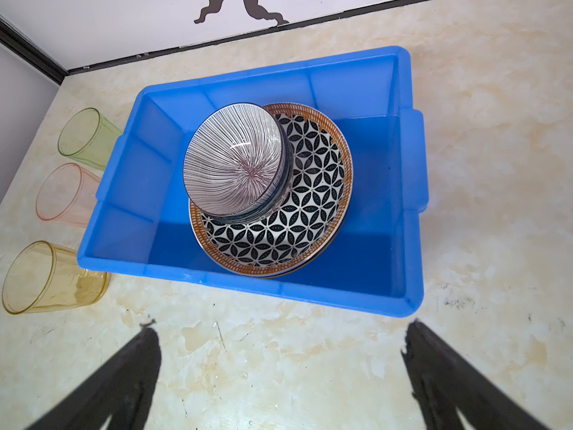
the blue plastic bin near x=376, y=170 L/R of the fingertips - Right
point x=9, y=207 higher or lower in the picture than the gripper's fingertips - Higher
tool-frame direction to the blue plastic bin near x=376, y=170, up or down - Down
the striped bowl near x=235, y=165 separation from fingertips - 9.1 inches
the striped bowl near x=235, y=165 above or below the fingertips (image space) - Above
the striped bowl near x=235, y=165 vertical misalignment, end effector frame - 1.1 inches down
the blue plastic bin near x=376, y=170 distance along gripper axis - 9.4 inches
